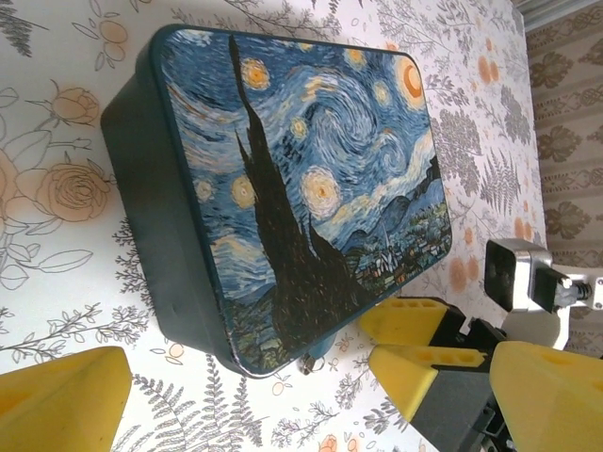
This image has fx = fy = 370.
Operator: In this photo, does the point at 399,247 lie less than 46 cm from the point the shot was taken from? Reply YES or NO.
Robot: YES
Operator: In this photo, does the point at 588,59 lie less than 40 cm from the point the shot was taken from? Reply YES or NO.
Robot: NO
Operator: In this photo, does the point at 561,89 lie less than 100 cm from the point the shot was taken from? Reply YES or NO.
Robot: YES
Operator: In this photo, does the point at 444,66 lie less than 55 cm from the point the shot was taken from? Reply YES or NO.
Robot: YES
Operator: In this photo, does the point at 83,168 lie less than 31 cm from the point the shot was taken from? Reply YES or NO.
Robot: YES
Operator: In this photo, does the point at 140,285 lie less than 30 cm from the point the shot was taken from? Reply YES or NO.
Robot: YES
